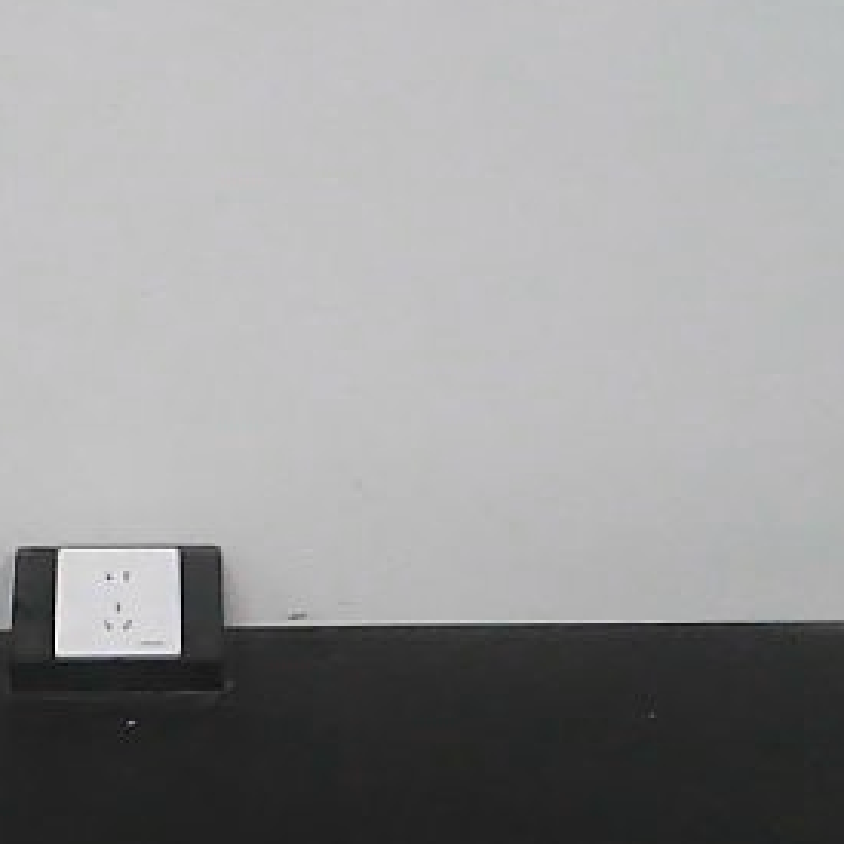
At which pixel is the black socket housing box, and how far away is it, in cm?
(127, 618), 103.6 cm
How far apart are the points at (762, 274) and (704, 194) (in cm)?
7.3
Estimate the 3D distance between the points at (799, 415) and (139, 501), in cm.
47.2
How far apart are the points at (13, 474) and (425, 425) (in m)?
0.290
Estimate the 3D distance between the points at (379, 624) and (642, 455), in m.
0.223
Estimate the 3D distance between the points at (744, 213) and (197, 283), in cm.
36.7
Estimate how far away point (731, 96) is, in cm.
97.3
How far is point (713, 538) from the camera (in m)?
1.099
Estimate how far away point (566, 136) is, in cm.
97.3
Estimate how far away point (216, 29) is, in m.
0.939
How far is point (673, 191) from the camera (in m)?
1.001
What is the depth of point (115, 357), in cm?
102.8
